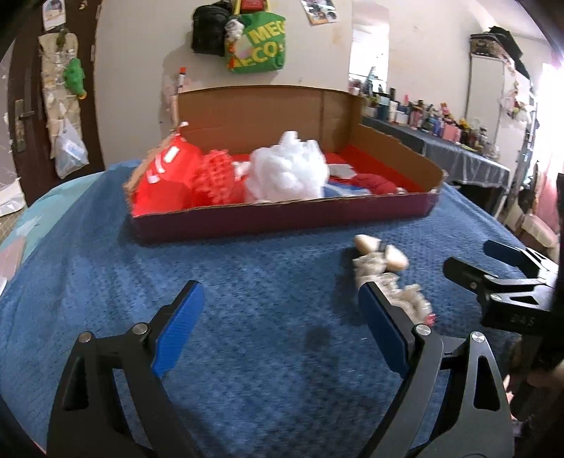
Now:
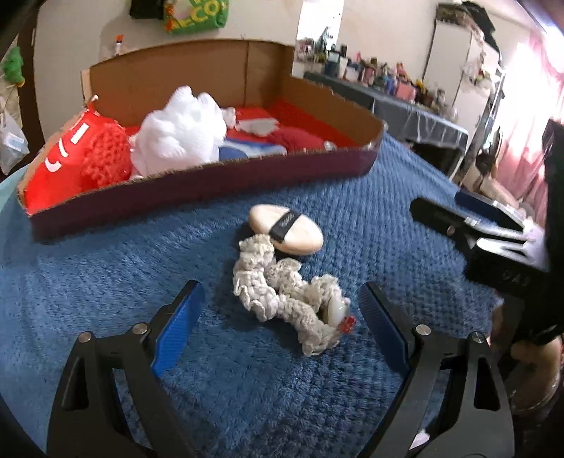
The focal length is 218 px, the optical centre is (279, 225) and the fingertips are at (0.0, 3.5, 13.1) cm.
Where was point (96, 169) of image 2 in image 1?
[212, 188]
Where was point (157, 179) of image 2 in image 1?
[283, 205]
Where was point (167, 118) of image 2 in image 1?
[282, 156]
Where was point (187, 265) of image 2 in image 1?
[304, 277]
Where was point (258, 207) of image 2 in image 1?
[360, 235]
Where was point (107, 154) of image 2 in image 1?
[223, 178]
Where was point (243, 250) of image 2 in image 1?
[363, 263]
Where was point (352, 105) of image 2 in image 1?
[419, 155]
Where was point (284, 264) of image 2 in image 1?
[387, 276]
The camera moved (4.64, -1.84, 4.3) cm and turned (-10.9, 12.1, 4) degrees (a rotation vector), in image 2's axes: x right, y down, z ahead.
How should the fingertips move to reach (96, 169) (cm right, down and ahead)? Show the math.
Same point in image 1: (212, 188)
Lens distortion: too large to triangulate
Estimated depth: about 12.9 cm
Right of the camera: about -15.3 cm
Down from the camera: about -4.7 cm
Offset = (right, down, depth) - fingertips = (-15.3, -4.7, 12.9) - (0.0, 3.5, 13.1) = (-15.3, -8.2, -0.2) cm
Is that point where the fingertips would close? no
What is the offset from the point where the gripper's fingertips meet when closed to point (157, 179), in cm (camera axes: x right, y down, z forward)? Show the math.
Same point in image 1: (283, 205)
Lens distortion: too large to triangulate
Estimated depth: about 13.0 cm
Right of the camera: about -8.4 cm
Down from the camera: about -3.1 cm
Offset = (right, down, depth) - fingertips = (-8.4, -3.1, 13.0) - (0.0, 3.5, 13.1) = (-8.4, -6.6, -0.1) cm
Is that point where the fingertips would close? no
